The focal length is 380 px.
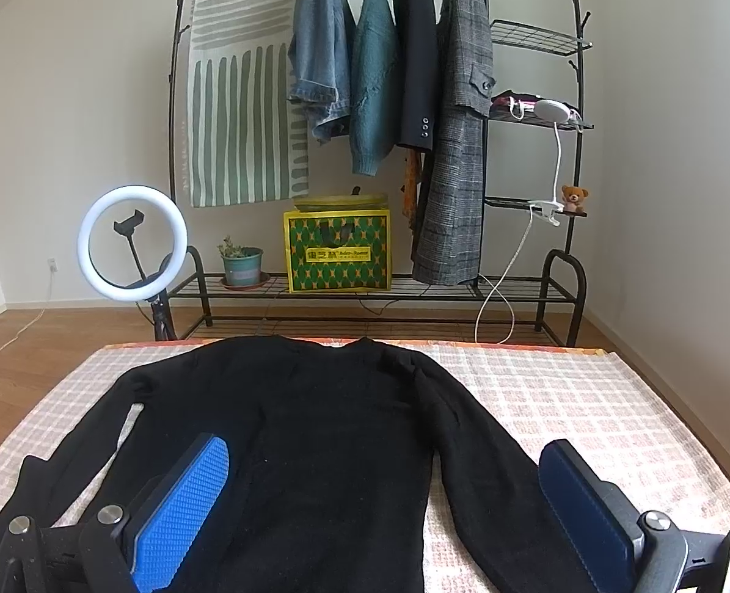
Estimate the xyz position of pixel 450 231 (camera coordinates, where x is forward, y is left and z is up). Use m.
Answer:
(1.027, -0.238, 0.183)

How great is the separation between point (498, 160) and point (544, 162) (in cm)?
21.3

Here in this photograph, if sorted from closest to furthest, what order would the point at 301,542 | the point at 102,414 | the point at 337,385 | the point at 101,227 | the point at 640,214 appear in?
1. the point at 301,542
2. the point at 102,414
3. the point at 337,385
4. the point at 640,214
5. the point at 101,227

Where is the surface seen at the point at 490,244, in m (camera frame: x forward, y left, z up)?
(1.519, -0.529, 0.225)

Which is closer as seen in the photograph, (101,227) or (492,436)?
(492,436)

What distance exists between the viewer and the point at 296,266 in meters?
1.209

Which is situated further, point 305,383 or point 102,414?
point 305,383

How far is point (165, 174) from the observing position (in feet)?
4.859

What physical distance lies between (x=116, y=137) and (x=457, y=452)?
1.940 metres

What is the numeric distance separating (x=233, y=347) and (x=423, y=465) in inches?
16.26

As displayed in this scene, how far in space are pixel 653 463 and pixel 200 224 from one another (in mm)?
1620

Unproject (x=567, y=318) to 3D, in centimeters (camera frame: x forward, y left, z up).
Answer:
(153.6, -91.9, -8.8)

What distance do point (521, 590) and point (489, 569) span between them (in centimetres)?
4.0

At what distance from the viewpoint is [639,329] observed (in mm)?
1280

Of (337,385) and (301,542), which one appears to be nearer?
(301,542)

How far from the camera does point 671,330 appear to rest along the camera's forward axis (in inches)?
41.99

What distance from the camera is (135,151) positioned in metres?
1.453

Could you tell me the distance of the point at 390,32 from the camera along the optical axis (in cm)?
83.7

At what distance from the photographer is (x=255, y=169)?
3.848ft

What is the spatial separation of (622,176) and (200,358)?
71.19 inches

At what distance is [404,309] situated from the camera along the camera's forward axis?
1.632m

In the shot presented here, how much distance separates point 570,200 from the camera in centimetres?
115.4

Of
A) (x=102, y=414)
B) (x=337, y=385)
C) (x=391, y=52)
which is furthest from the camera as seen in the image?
(x=391, y=52)
